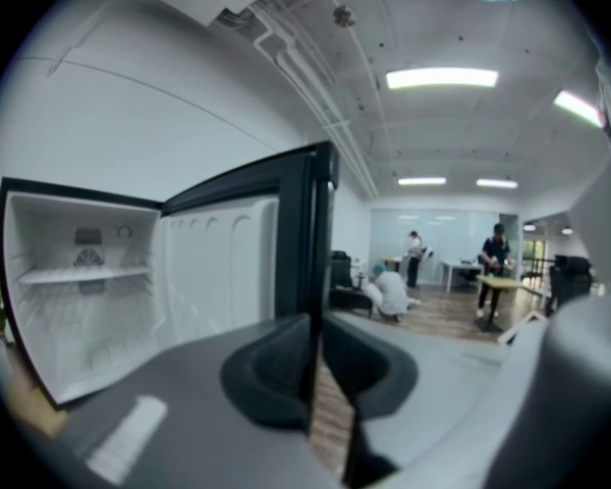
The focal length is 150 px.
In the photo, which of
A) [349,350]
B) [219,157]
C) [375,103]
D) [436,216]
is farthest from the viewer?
[436,216]

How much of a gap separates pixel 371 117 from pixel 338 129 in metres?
1.35

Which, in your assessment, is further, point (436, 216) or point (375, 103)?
point (436, 216)

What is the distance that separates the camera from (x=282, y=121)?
5.236 feet

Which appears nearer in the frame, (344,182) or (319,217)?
(319,217)

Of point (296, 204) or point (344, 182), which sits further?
point (344, 182)

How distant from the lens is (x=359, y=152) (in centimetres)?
239.4

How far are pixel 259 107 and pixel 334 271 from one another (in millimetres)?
2526

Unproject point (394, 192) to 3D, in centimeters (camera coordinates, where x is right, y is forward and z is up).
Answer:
(288.3, 435.8, 169.7)

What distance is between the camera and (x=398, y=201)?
14.059 ft

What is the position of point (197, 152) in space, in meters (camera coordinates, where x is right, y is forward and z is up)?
(-0.817, 0.906, 0.678)

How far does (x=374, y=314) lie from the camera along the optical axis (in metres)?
2.20

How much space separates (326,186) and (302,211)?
0.081ft

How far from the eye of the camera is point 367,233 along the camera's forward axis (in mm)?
4721

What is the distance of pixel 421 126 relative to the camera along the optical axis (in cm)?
222.6

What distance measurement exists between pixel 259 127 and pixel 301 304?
1829mm

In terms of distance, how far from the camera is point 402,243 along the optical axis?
4172mm

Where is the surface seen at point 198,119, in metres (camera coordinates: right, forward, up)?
(-0.843, 0.841, 0.949)

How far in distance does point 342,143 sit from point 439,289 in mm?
4418

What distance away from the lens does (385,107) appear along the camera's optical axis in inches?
79.87

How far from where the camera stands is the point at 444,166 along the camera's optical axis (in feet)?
10.08

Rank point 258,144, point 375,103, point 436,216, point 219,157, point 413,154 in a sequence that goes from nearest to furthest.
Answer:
1. point 219,157
2. point 258,144
3. point 375,103
4. point 413,154
5. point 436,216

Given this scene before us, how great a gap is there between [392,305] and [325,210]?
2.45m
